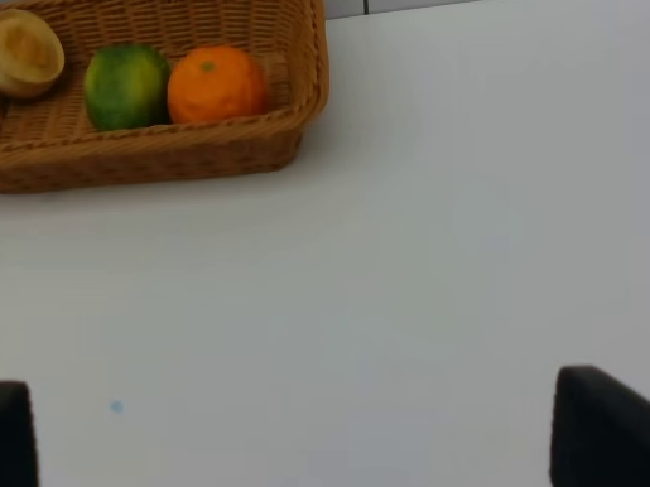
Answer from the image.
[request] What's the orange's width, in m? Tell me briefly.
[reply] Just about 0.068 m.
[request] How far into the scene is the orange, counting from the camera, in m? Tell me briefly.
[reply] About 0.525 m.
[request] Estimate depth: the green fruit. Use m. Tell me briefly.
[reply] Roughly 0.542 m.
